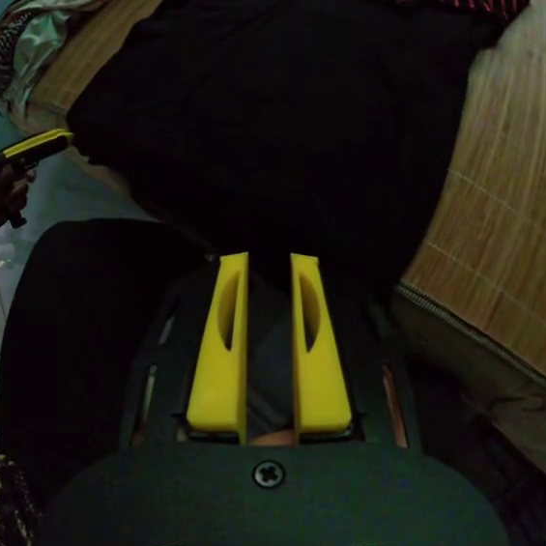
**What depth would a depth sensor at the camera report for point 217,106? Reply in plain English.**
The camera is separated from point 217,106 by 234 millimetres.

**How much depth separates point 493,250 from point 244,98? Reply in plain English.**
The depth of point 244,98 minus the depth of point 493,250 comes out to 63 millimetres.

**How far away does point 167,125 sit from the point where this was shot? Reply in plain English.**
Point 167,125 appears at a camera distance of 249 millimetres.

**Length of the straight line joining point 369,137 and point 167,125? Reply in plain English.**
The real-world distance between point 369,137 and point 167,125 is approximately 205 millimetres.

**Assess if point 417,100 is at a larger distance from the camera than point 166,108. (Y/N)**
N

**In this picture, how far from the camera is point 369,137? Reply in plain English.**
The depth of point 369,137 is 193 millimetres.

**how far is point 417,100 from point 493,250 in real life
Reply in plain English.**
A straight line from point 493,250 to point 417,100 would be 141 millimetres long.

